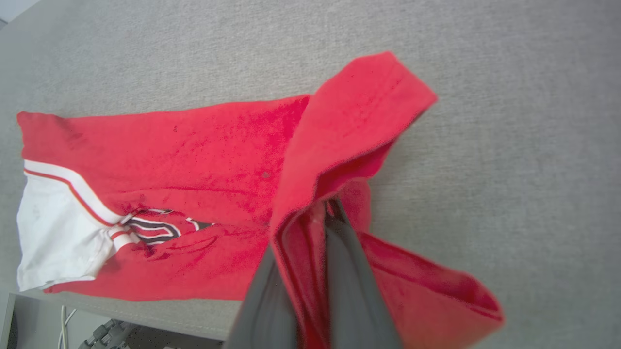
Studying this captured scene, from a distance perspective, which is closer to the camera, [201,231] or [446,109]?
[446,109]

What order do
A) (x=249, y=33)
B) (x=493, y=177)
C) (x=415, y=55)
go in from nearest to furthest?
(x=493, y=177)
(x=415, y=55)
(x=249, y=33)

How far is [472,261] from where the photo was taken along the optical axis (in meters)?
0.138

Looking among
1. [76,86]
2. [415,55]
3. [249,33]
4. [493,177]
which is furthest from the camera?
[76,86]

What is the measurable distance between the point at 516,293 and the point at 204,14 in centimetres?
32.3

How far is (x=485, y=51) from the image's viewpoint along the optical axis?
0.151 meters

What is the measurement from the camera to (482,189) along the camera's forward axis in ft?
0.460

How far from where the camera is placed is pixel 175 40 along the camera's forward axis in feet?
0.737

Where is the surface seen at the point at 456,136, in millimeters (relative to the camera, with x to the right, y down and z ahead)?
(92, -22, 147)

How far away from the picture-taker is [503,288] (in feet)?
0.434

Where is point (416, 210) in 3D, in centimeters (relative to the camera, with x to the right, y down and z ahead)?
(6.7, 2.4, 14.8)

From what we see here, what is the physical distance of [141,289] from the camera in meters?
0.188

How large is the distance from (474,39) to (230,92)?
18.0 cm

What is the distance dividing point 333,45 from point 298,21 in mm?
41

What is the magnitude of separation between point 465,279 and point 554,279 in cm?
5.4

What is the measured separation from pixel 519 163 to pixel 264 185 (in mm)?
160

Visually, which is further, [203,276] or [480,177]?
[203,276]

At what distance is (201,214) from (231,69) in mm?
120

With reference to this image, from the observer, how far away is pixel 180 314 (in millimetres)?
186

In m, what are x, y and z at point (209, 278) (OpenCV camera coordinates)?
(-0.073, 0.078, 0.171)

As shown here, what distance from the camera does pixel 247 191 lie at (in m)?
0.171

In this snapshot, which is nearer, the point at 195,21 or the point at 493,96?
the point at 493,96

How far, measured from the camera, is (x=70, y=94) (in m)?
0.259
